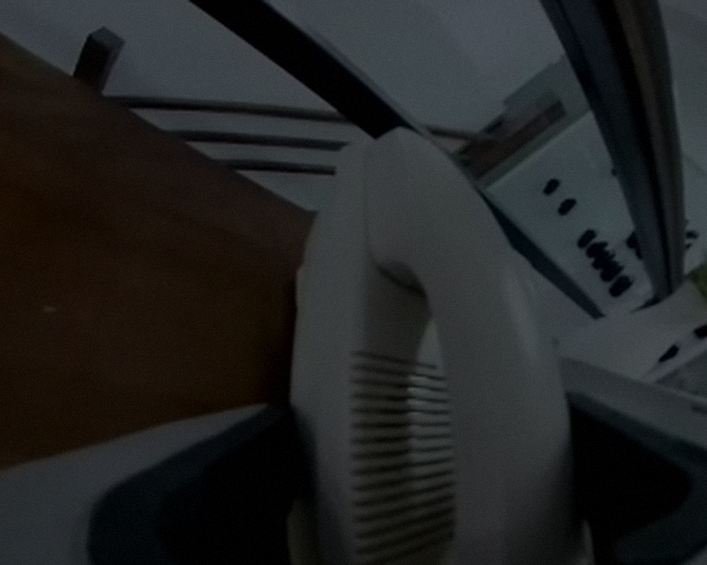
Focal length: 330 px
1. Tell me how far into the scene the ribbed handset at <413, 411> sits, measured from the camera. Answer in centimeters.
9.8
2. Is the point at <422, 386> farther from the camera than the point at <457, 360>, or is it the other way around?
point at <422, 386>
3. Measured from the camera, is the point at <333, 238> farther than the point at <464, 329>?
yes
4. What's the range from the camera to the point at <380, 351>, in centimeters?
9.6
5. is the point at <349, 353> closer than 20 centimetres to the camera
yes
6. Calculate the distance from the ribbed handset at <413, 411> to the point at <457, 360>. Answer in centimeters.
2.8
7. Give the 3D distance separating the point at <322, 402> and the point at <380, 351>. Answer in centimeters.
2.2
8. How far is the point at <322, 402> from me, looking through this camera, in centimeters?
9.4
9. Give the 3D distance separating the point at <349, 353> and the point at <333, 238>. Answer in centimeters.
3.6
